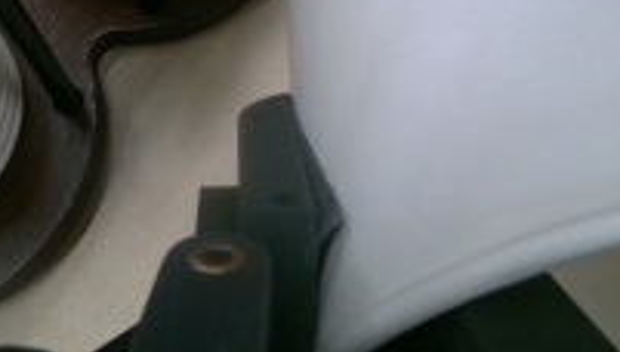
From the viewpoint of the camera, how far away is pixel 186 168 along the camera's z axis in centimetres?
19.0

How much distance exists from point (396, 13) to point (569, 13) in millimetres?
19

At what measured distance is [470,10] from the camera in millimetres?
70

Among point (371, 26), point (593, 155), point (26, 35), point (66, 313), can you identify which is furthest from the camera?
point (66, 313)

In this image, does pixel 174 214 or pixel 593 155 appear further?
pixel 174 214

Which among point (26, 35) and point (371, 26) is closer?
point (371, 26)

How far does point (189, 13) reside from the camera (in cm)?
19.1

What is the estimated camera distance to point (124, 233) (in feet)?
0.60

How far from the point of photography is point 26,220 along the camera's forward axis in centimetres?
17.2

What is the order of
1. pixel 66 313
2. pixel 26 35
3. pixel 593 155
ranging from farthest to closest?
pixel 66 313
pixel 26 35
pixel 593 155

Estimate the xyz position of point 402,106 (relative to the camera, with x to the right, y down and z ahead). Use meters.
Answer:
(0.010, -0.007, 0.071)

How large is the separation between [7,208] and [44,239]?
1.3cm

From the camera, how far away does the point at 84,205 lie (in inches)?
7.29

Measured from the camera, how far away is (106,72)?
0.20 m

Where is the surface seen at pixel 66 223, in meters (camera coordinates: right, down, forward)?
(-0.066, 0.013, 0.177)

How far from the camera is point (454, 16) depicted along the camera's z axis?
2.81 inches

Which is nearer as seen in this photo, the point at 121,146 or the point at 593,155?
the point at 593,155

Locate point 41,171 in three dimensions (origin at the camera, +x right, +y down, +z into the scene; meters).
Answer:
(-0.073, -0.001, 0.176)

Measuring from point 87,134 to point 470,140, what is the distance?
13.8 centimetres

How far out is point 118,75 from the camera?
19.6cm

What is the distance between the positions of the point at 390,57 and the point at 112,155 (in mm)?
132

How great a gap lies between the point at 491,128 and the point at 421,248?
0.01 m

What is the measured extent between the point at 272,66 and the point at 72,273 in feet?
0.27
